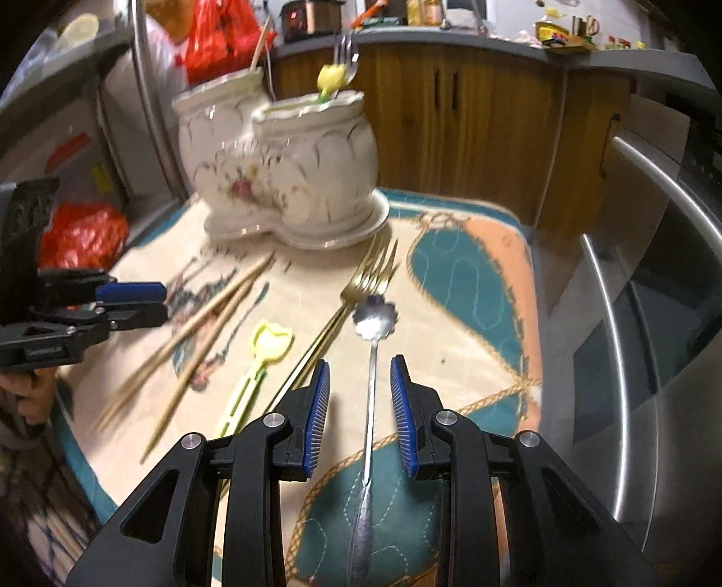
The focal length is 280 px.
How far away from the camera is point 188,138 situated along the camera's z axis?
15.9 centimetres

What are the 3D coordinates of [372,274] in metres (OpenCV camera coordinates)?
(0.008, -0.018, 0.204)

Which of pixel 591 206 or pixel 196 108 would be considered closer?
pixel 196 108

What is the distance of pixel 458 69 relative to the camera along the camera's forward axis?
634mm

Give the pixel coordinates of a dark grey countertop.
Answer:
[496, 43]

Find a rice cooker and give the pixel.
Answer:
[312,17]

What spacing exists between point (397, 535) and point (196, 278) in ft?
0.79

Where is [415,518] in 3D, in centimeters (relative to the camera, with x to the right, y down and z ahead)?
(2.5, 9.9, 9.5)

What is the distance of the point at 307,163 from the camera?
0.513 ft

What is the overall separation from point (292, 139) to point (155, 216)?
1.614 ft

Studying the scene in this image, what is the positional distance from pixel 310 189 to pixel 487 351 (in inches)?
5.87

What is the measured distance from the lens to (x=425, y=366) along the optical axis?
14.8 centimetres

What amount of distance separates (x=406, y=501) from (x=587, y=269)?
0.59 m

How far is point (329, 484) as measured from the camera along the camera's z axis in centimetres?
11.0

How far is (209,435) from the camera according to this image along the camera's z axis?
4.96 inches

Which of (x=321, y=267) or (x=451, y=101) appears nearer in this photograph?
(x=321, y=267)

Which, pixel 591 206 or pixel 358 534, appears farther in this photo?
pixel 591 206

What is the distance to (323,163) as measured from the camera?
15.8 cm

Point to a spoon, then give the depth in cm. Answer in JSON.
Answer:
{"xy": [370, 361], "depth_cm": 15.4}

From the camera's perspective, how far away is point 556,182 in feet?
2.27
